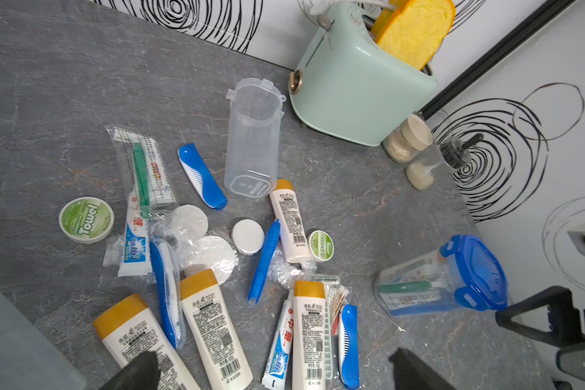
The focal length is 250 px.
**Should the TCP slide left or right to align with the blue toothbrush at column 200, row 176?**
My answer: left.

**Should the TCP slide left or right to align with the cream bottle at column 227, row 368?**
My answer: left.

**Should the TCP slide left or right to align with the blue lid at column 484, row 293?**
My answer: right.

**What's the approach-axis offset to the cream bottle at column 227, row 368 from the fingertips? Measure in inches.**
The cream bottle at column 227, row 368 is 3.8 in ahead.

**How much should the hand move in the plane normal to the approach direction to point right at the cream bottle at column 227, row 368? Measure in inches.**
Shift 1.8 in left and 5.8 in down.

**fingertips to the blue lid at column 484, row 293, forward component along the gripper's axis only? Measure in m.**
Looks like 0.150 m.

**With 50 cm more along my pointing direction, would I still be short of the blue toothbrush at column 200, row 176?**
no

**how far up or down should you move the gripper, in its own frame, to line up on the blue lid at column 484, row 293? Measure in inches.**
You'd move 4.3 in down.

